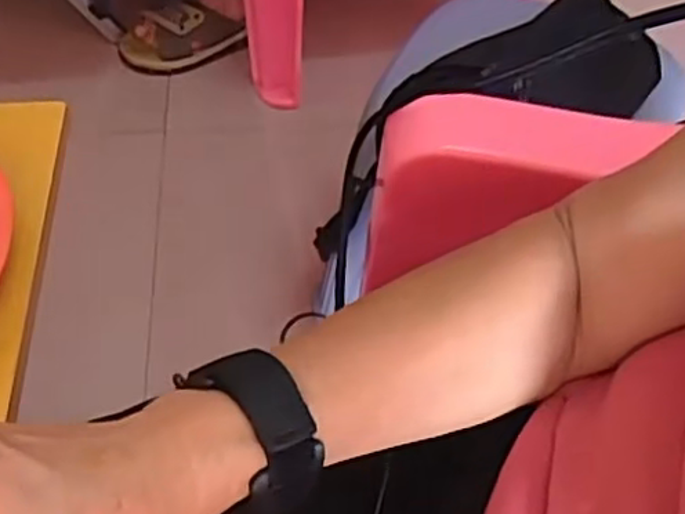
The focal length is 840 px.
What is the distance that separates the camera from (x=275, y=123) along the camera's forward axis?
115.1 cm

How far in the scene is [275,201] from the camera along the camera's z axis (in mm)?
1093

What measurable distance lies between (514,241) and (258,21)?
0.885 meters

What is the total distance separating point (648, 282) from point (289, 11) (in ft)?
2.979

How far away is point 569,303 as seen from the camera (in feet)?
1.176

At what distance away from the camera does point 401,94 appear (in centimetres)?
72.0

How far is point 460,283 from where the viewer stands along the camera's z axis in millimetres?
344

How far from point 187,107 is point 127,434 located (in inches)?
37.93

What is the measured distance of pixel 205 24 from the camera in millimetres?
1250

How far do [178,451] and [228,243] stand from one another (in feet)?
2.633

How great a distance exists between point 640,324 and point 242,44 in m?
1.014

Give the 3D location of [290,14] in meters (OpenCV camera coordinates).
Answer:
(-0.073, -0.322, 1.163)

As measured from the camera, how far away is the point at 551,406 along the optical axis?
0.379 m

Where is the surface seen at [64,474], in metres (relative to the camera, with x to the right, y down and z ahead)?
(-0.085, 0.067, 0.246)

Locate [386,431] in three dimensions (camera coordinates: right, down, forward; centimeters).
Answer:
(1.7, 7.0, 33.6)

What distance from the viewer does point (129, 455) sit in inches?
10.38

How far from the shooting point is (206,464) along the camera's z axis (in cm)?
27.1

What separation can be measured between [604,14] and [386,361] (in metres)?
0.567
